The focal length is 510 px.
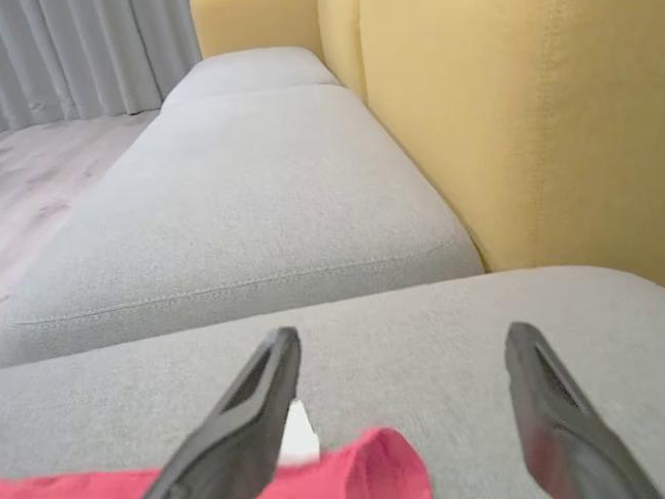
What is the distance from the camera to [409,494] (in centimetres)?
23.2

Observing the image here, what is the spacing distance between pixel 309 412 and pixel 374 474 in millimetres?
75

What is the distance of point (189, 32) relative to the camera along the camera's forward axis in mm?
3349

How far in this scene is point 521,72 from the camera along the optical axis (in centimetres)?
49.3

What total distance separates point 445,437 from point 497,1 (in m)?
0.449

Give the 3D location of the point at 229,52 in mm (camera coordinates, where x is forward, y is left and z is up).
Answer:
(2622, 485, 942)

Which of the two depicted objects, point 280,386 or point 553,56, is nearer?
point 280,386

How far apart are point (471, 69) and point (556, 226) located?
0.214 metres

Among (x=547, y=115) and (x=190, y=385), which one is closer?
(x=190, y=385)

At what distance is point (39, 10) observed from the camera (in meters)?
3.258

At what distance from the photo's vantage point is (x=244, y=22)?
2564 millimetres

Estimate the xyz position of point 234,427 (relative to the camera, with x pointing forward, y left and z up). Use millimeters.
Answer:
(81, 16, -29)

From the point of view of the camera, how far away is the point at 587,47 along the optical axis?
0.447 metres

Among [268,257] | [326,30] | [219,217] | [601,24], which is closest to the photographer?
[601,24]

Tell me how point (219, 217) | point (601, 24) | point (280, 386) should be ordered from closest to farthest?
point (280, 386) → point (601, 24) → point (219, 217)

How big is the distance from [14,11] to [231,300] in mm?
3487

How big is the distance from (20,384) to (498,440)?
0.342m

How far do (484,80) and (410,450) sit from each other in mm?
451

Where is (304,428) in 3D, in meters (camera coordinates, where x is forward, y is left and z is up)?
(0.287, 0.017, -0.103)

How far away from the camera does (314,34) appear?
8.391ft

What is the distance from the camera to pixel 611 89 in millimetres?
459

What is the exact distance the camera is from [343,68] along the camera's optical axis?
178.1 centimetres

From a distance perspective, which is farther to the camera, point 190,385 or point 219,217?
point 219,217
